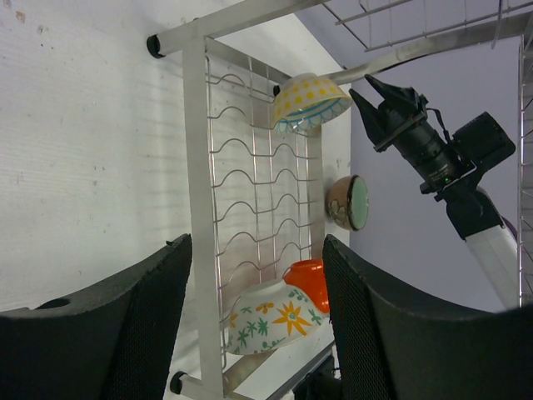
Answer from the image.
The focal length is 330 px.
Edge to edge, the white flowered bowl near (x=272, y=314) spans 9.6 centimetres.
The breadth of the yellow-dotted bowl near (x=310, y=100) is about 9.8 centimetres.
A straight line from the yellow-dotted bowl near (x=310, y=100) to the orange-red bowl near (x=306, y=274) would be 24.4 centimetres long.
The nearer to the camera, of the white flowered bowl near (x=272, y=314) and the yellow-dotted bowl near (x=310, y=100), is the white flowered bowl.
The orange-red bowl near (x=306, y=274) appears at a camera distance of 47.2 centimetres.
